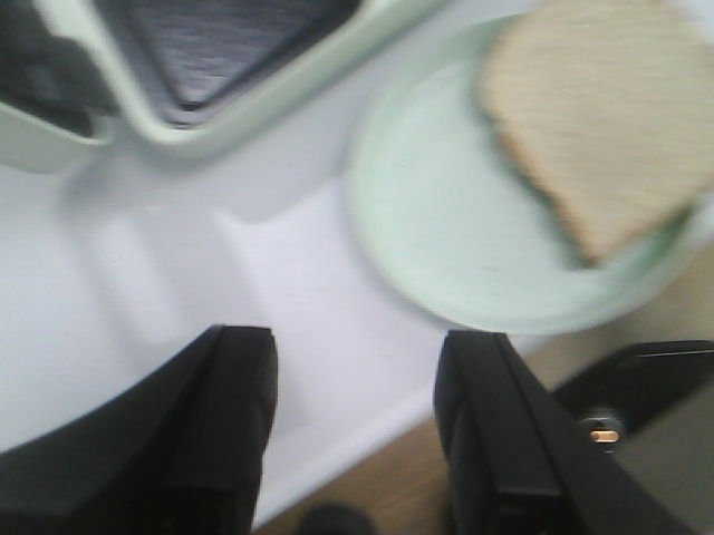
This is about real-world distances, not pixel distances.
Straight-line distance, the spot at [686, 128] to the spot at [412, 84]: 0.15 m.
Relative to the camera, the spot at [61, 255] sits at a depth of 0.35 m.
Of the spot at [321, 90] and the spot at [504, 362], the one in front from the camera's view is the spot at [504, 362].
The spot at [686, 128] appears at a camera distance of 0.29 m.
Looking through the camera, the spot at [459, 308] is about 0.29 m away.
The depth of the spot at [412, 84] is 0.32 m.
